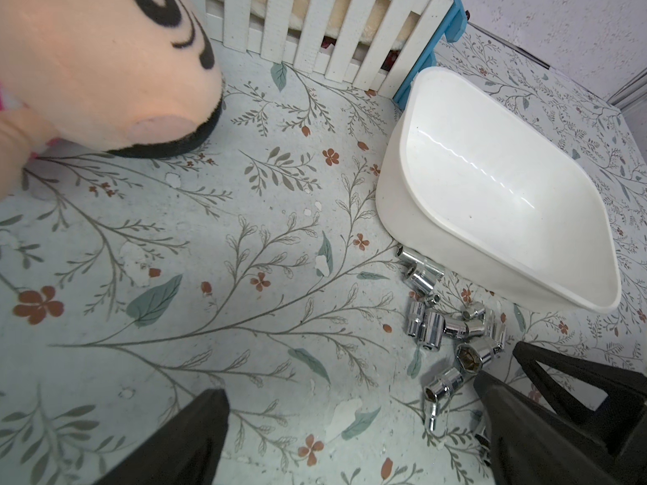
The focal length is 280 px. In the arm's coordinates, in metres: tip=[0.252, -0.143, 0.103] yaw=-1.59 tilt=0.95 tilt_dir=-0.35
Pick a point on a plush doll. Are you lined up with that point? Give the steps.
Plush doll: at (102, 72)
Spot straight below the gripper: (299, 389)
Gap right in the image ≈ -0.109 m
Gap up in the image ≈ 0.116 m
Image right, in the arm's axes = (cos(yaw), sin(yaw)) = (cos(-1.59), sin(-1.59)) = (-0.019, -1.000)
Image up, in the arm's axes = (-sin(yaw), cos(yaw)) = (1.000, -0.019)
Move = gap right × image right + gap up × image up = -0.109 × (-0.019, -1.000) + 0.116 × (1.000, -0.019) = (0.118, 0.107) m
Goal = tip + move = (0.252, -0.143) + (0.118, 0.107) = (0.370, -0.036) m
Length of the move = √(0.118² + 0.107²) = 0.159 m
Lined up (within 0.02 m)? 0.159 ≥ 0.02, so no
